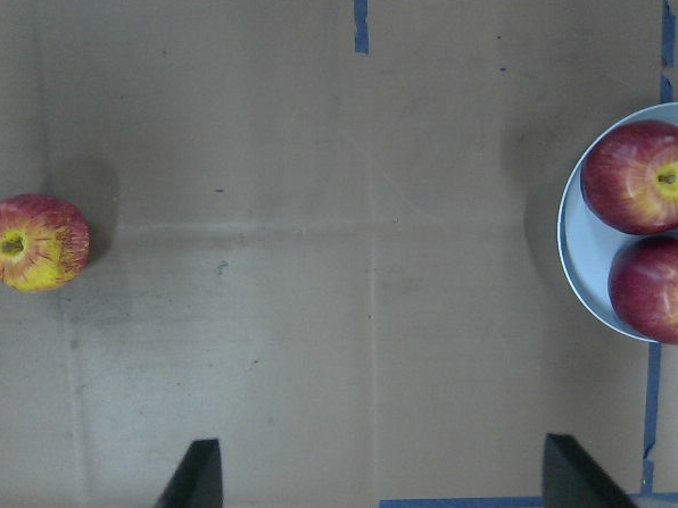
depth of the surface at (537, 388):
17 inches
camera depth of the surface at (647, 418):
17 inches
distance camera to the surface at (423, 472):
17 inches
